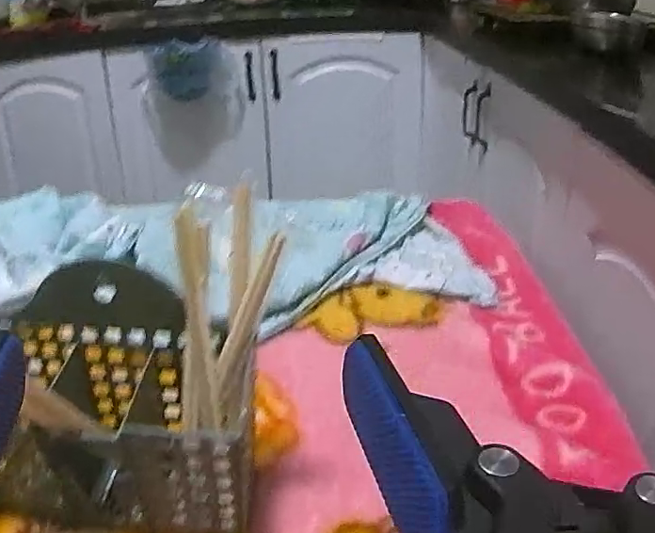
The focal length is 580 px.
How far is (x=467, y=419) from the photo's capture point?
417mm

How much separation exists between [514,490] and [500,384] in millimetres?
390

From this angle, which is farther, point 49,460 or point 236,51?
point 236,51

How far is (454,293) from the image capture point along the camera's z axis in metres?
0.560

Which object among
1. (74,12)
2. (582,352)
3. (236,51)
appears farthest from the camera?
(74,12)

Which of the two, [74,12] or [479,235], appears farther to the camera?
[74,12]

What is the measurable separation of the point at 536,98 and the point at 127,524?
692 mm

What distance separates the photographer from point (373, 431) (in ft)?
0.355

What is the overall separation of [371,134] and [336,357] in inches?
42.31

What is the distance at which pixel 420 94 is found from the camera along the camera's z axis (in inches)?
56.11

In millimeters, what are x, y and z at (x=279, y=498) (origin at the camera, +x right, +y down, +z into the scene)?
(-25, 151, 356)

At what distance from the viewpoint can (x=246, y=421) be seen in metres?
0.275

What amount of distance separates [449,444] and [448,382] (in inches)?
14.79

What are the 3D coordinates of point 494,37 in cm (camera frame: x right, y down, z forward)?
(31.6, -39.0, 94.7)

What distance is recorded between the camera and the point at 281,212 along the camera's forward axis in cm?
72.0

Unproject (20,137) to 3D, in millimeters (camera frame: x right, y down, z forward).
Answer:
(-842, -350, 1407)

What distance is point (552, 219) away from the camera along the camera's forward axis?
0.742 metres

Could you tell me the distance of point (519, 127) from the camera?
84.7cm

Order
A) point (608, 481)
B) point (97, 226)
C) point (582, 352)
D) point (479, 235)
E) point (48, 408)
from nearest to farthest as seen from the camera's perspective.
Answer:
point (48, 408)
point (608, 481)
point (582, 352)
point (97, 226)
point (479, 235)

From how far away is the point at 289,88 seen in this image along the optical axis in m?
1.402

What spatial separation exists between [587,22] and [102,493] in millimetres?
874

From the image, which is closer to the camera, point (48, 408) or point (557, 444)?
point (48, 408)

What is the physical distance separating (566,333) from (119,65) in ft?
4.125
